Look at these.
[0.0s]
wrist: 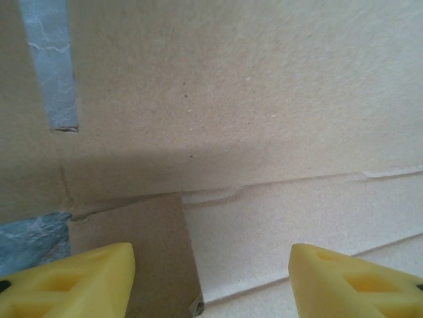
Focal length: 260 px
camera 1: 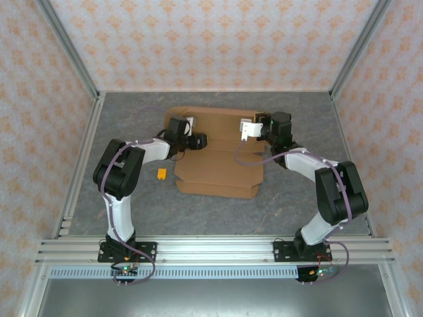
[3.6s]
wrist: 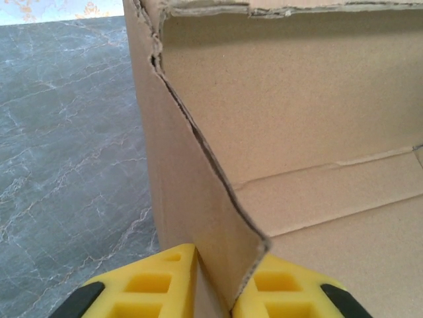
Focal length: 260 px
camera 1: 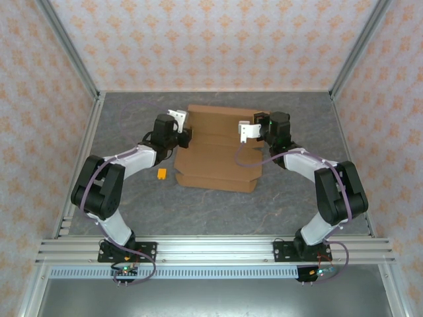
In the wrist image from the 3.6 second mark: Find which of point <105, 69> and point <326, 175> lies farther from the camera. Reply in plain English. Point <105, 69> sits farther back.
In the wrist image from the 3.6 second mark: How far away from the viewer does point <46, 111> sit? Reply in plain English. About 23.7 cm.
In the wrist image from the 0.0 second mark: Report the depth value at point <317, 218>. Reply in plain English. The camera is 15.7 cm from point <317, 218>.
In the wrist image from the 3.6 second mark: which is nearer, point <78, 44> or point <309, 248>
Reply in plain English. Point <309, 248> is in front.
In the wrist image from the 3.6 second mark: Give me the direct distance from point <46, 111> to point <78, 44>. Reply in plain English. Straight line: 9.7 cm.
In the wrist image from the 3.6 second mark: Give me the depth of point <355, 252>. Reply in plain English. It's roughly 20.6 cm from the lens.
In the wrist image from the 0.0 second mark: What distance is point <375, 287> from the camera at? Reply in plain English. Estimated at 6.9 cm.
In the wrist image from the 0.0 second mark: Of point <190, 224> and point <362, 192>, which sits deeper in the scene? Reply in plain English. My answer is point <362, 192>.
